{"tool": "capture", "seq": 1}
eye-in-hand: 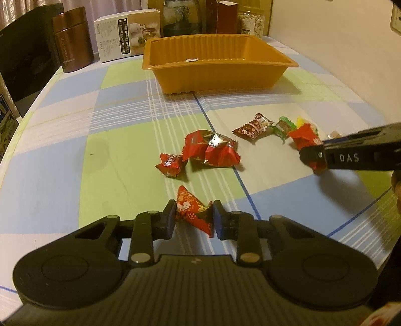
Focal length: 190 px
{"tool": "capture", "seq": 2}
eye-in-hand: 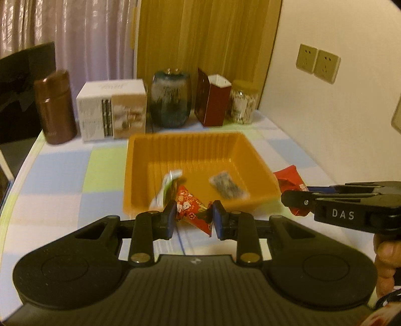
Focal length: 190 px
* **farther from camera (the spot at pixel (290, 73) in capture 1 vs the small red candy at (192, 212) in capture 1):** The spot at pixel (290, 73) in capture 1
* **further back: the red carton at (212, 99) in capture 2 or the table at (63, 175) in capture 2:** The red carton
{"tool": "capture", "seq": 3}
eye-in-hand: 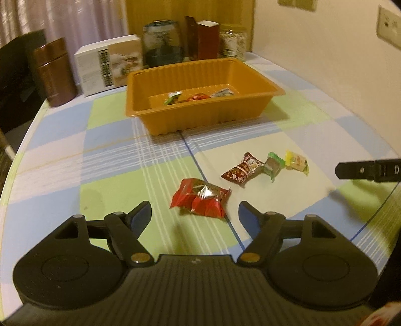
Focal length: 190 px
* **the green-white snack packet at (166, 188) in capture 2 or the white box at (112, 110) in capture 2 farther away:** The white box
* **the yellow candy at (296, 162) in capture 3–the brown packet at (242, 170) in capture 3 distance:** 0.086 m
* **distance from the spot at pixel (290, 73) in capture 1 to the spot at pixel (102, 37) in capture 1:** 0.497 m
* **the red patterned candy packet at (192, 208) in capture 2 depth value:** 0.141 m
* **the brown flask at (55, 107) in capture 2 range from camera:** 0.367 m
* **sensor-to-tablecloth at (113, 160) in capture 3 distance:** 0.271 m
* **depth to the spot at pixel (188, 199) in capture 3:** 0.195 m
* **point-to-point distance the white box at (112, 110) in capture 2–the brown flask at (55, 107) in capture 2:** 0.160 m
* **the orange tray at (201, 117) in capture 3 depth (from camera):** 0.300 m
